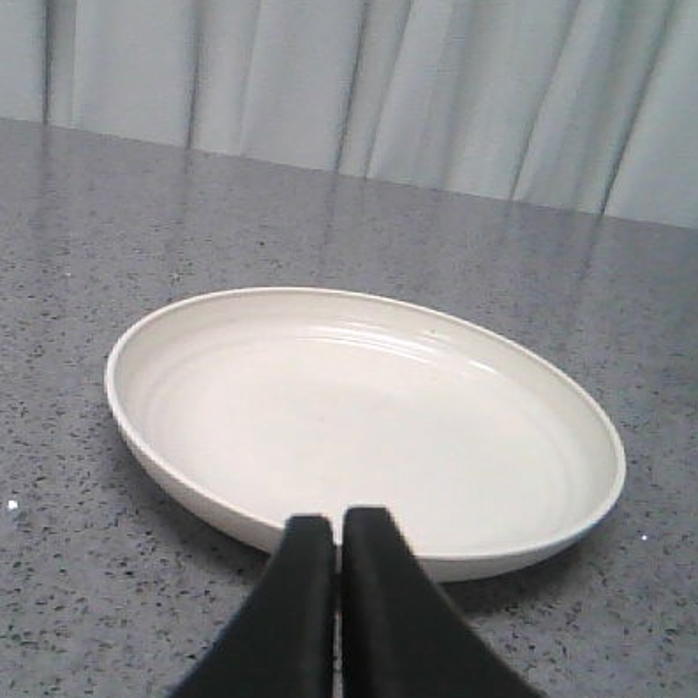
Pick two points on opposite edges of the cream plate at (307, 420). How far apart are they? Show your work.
Physical size ≈ 18.5 cm
Edges: (104, 385), (624, 476)
Apparent size = √((624 − 104)² + (476 − 385)²) = 528 px
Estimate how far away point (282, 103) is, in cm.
73.6
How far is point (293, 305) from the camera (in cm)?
41.4
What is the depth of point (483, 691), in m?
0.075
